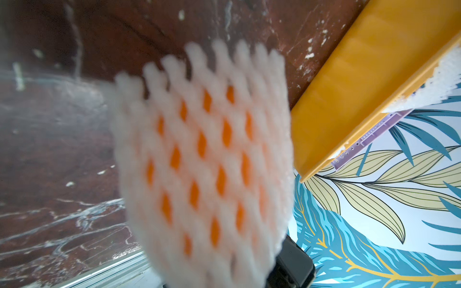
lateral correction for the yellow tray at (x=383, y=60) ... right
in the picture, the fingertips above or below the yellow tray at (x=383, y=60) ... below
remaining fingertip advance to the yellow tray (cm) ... 7.0
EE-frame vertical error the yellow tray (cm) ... 8.6 up
